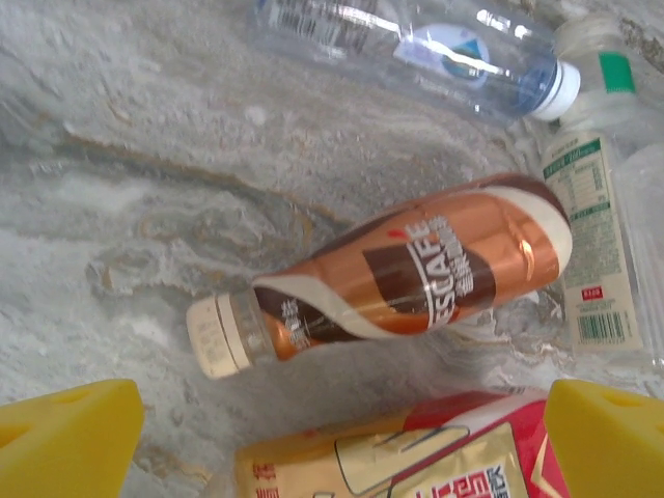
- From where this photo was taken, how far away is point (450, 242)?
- around 162mm
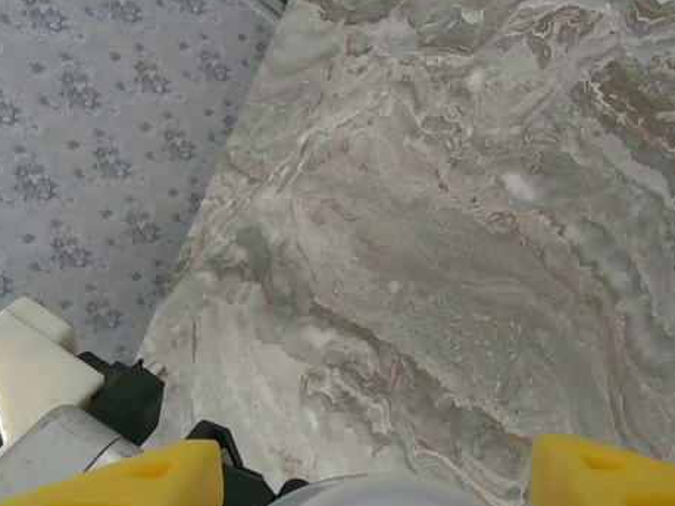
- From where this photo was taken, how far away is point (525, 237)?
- around 351mm
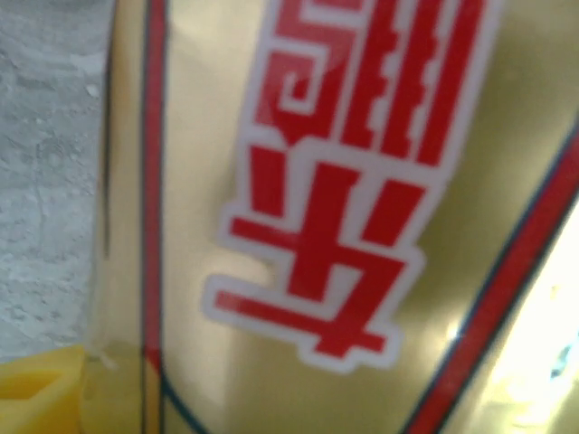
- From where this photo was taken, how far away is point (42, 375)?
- around 71mm
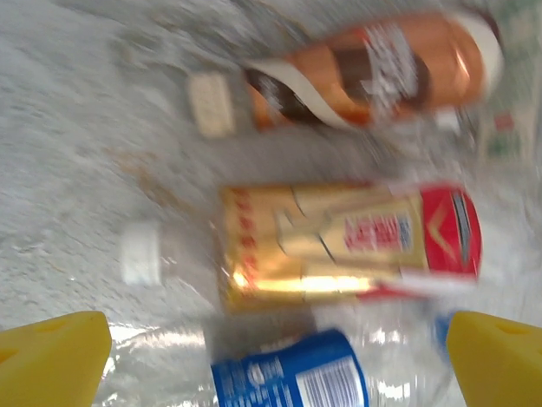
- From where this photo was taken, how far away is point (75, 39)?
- around 177mm
